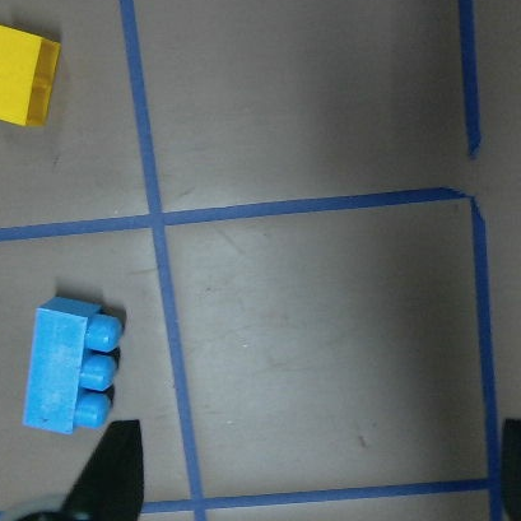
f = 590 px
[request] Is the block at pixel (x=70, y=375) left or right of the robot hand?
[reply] Left.
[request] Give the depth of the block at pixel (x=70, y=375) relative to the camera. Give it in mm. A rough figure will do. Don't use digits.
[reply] Four hundred thirty-nine millimetres.
